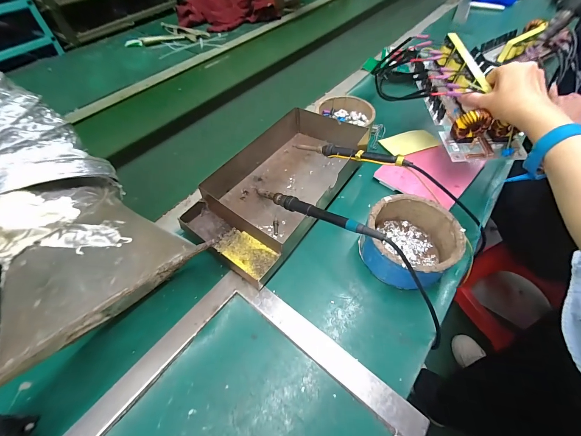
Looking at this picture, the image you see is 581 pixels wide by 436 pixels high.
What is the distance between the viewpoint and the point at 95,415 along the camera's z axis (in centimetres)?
28.9

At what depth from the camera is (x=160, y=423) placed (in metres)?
0.288

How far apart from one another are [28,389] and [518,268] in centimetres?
112.3

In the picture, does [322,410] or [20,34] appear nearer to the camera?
[322,410]

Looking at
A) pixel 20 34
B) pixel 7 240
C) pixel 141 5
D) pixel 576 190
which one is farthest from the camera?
pixel 141 5

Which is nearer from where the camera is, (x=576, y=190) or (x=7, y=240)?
(x=7, y=240)

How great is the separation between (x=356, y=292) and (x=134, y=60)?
983mm

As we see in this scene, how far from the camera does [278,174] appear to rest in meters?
0.492

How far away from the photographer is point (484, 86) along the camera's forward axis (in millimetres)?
425

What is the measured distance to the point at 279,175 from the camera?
0.491 metres

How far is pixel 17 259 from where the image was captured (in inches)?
8.19

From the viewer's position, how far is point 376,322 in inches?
13.51

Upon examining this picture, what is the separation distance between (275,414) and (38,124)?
14.92 inches

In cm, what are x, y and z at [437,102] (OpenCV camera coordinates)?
(25.6, -20.0, 45.4)

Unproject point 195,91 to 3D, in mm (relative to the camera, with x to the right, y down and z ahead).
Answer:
(-273, -362, 748)

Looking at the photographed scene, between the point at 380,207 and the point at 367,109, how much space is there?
28.3 centimetres

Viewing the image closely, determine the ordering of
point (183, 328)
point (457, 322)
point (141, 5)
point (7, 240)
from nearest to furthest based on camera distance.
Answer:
1. point (7, 240)
2. point (183, 328)
3. point (457, 322)
4. point (141, 5)

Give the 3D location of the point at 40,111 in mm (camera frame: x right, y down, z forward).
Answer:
(-234, -100, 244)

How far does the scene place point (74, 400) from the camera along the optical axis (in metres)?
0.299

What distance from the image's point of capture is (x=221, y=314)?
1.151 feet

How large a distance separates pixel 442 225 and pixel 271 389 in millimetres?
315

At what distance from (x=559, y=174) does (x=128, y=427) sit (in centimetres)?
55.5
